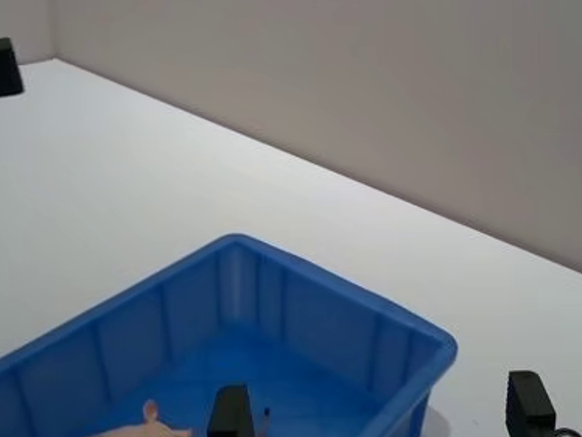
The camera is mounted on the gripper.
the box at pixel <332, 296> distance to camera: 382 mm.
the point at <170, 288> depth from viewpoint: 386 mm.
the point at <175, 2>/the point at <164, 308> closer to camera: The point at <164, 308>.
far object the point at <528, 434> vs the point at <97, 277>: The point at <97, 277>.
farther object (the point at <571, 187> | the point at <545, 400>): The point at <571, 187>.
the box at pixel <332, 296> distance from the point at <528, 434>: 235 mm.
the point at <97, 277> ↔ the point at <545, 400> distance: 411 mm.
